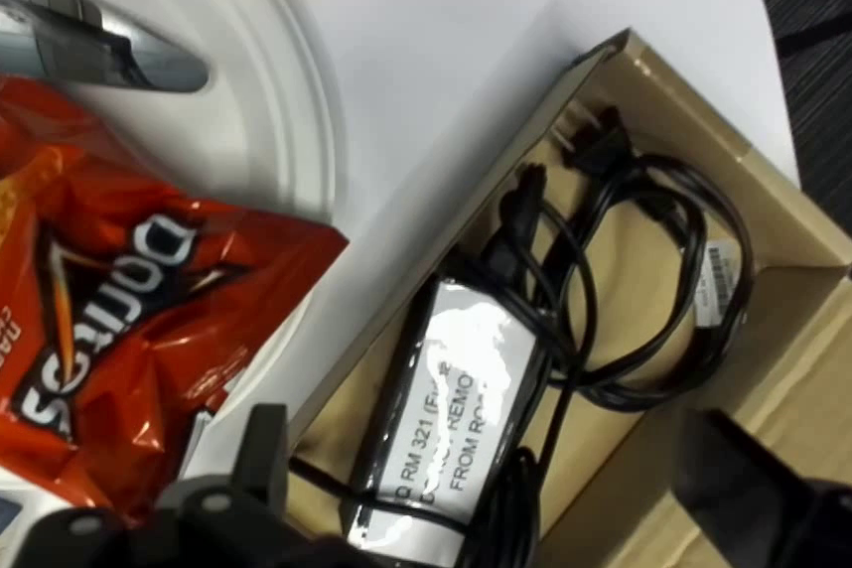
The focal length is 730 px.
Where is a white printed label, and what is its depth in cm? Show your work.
Location: (719, 269)
Edges: (707, 327), (726, 240)
Size in pixels = sqrt((726 - 707)**2 + (327 - 240)**2) = 89 px
Actual size ~ 3.6 cm
Distance = focal length * actual size / size in pixels = 730 * 3.6 / 89 = 29.5 cm
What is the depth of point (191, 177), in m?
0.275
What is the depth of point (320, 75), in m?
0.277
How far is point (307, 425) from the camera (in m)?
0.267
